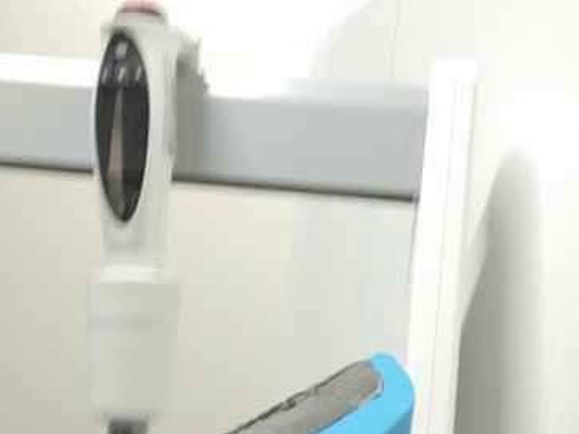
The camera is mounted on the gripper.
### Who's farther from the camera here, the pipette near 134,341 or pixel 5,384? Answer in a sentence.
Ranking the pipette near 134,341 and pixel 5,384 by depth, the farther comes out as pixel 5,384.

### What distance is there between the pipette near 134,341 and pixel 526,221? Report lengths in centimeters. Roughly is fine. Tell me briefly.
Straight-line distance, the pipette near 134,341 to pixel 526,221: 18 cm.

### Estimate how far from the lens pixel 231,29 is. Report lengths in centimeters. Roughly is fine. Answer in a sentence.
From the viewpoint of this photo, pixel 231,29 is 104 cm away.

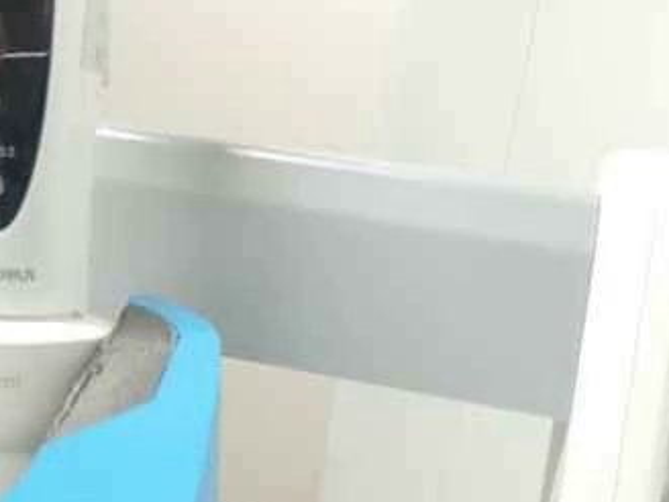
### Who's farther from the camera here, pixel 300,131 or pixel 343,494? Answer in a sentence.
Ranking pixel 300,131 and pixel 343,494 by depth, the farther comes out as pixel 300,131.

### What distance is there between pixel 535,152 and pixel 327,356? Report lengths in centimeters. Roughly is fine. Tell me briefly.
Straight-line distance, pixel 535,152 to pixel 327,356: 15 cm.

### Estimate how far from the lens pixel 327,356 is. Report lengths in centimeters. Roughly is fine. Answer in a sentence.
From the viewpoint of this photo, pixel 327,356 is 21 cm away.

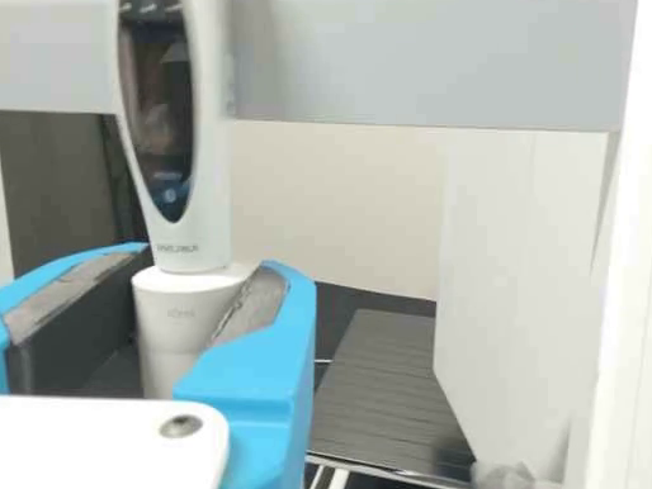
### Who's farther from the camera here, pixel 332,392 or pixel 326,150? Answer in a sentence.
Ranking pixel 332,392 and pixel 326,150 by depth, the farther comes out as pixel 326,150.

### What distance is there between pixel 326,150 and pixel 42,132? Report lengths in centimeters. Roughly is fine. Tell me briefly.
Straight-line distance, pixel 326,150 to pixel 42,132: 47 cm.

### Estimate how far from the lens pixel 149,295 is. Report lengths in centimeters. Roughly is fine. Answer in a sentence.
From the viewpoint of this photo, pixel 149,295 is 12 cm away.

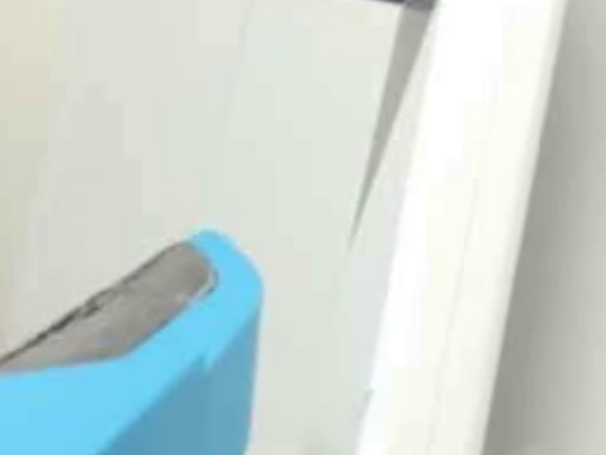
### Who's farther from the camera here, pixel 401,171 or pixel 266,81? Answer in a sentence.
Ranking pixel 401,171 and pixel 266,81 by depth, the farther comes out as pixel 266,81.

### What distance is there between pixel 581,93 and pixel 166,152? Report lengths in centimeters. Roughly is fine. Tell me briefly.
Straight-line distance, pixel 581,93 to pixel 166,152: 17 cm.

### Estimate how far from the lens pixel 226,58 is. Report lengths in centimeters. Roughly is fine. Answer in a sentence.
From the viewpoint of this photo, pixel 226,58 is 33 cm away.

